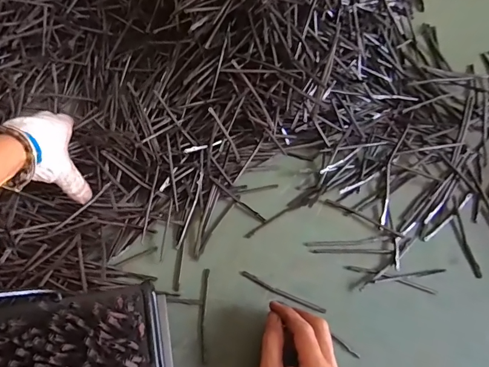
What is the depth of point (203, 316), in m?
0.412
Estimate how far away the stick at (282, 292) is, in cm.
42.3
